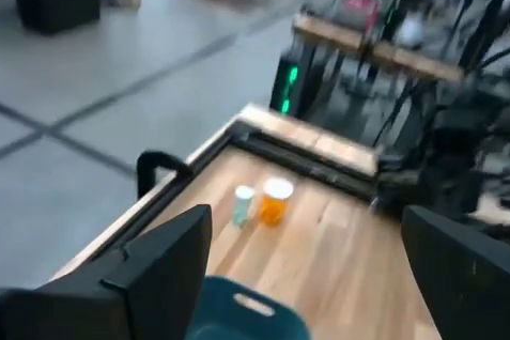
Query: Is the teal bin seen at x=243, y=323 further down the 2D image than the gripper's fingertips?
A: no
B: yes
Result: B
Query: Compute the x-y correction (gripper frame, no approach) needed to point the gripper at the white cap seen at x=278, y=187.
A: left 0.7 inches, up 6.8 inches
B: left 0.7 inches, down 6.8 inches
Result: B
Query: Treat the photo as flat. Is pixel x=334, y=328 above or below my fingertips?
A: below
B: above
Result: A
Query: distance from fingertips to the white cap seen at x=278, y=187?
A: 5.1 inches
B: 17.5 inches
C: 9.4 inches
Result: B
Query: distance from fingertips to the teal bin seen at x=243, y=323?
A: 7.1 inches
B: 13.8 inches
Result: B
